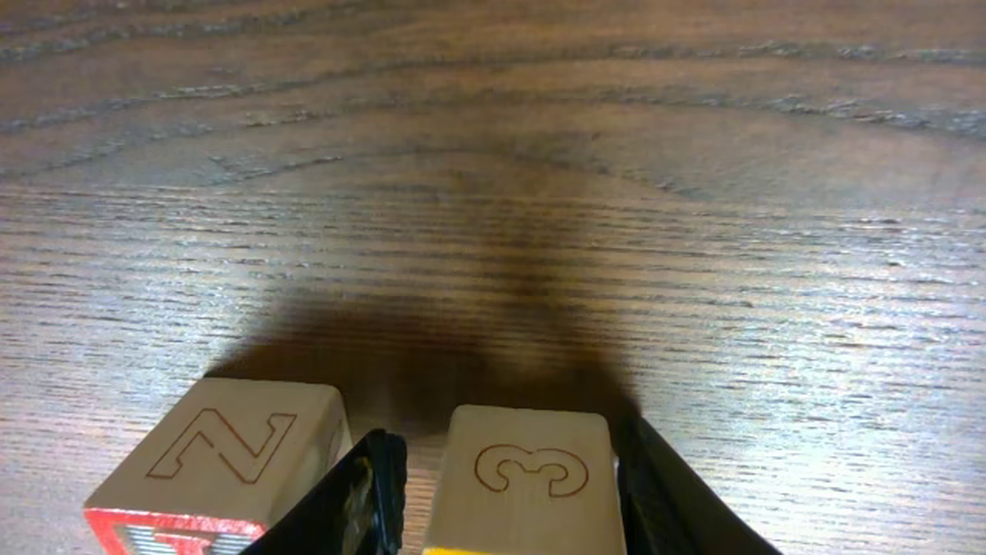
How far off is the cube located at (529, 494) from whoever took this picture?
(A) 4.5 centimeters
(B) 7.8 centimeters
(B) 7.8 centimeters
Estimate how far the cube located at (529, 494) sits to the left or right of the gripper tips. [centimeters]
0.7 centimeters right
